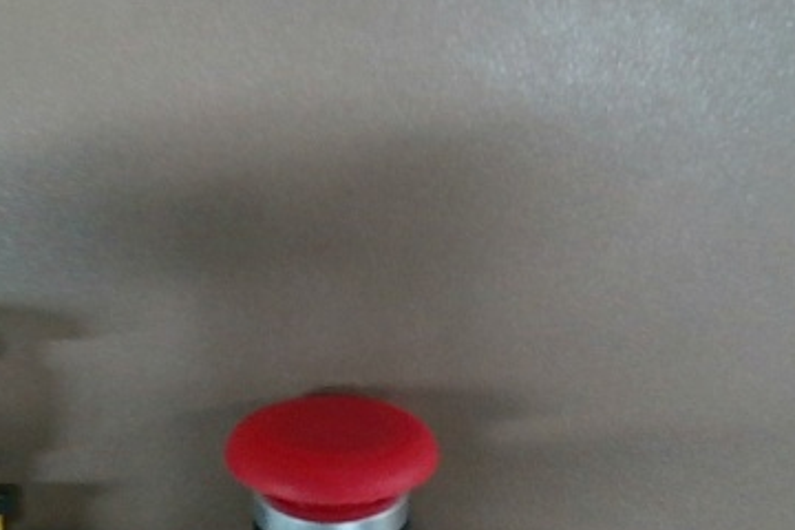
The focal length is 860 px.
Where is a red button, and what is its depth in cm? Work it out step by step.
Position in the image: (330, 456)
Opposite edges: (226, 457), (436, 457)
Apparent size = 436 − 226 = 210 px
True size ≈ 3.9 cm
Depth = focal length × true size / apparent size = 860 × 3.9 / 210 = 16.0 cm
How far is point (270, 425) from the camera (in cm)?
16.4
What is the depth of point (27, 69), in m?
0.16
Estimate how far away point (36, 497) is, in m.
0.19
